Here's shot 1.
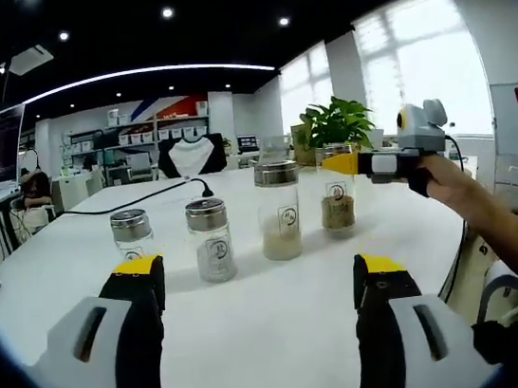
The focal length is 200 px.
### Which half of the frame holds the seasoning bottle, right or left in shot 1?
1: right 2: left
1: right

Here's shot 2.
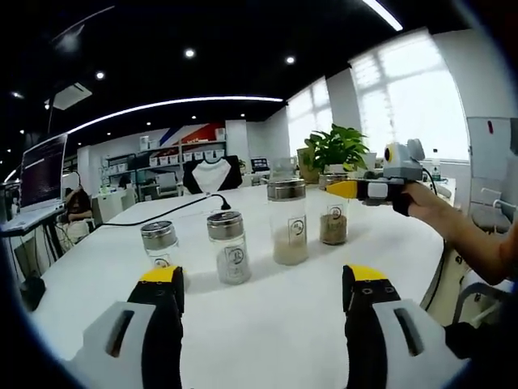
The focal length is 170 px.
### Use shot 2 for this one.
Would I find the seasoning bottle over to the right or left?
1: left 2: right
1: left

